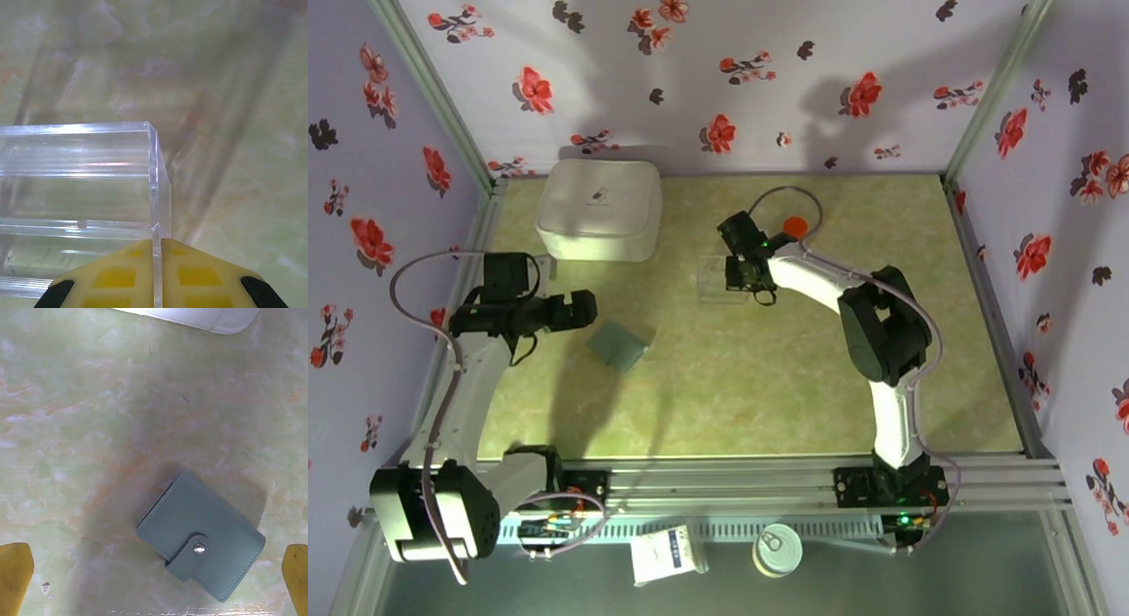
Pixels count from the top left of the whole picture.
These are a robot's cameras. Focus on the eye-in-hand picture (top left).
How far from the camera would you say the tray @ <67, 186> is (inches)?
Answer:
5.6
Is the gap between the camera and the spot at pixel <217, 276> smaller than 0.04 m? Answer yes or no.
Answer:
no
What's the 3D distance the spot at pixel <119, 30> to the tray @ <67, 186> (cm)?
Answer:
9.3
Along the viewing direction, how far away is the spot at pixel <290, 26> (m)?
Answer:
0.130
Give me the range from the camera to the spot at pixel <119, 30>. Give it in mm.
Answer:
140
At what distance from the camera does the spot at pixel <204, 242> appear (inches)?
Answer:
5.2
